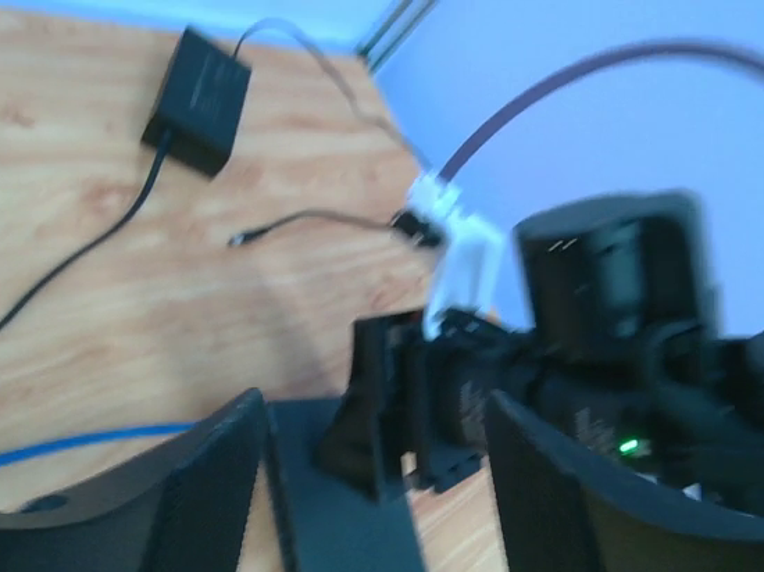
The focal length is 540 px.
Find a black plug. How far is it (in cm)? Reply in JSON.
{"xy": [199, 104], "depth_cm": 39.6}
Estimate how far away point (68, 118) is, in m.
0.365
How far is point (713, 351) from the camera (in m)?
0.199
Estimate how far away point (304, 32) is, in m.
0.583
